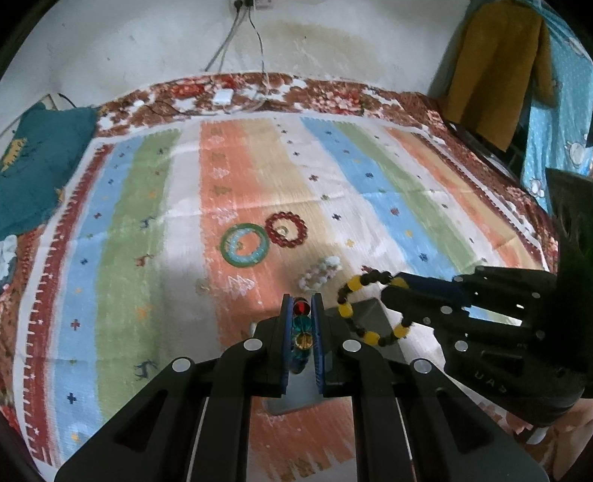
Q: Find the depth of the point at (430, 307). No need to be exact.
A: 12 centimeters
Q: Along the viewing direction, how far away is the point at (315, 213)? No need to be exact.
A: 41 centimeters
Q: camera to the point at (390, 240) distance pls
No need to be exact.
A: 39 centimeters
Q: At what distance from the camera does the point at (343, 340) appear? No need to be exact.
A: 8 centimeters
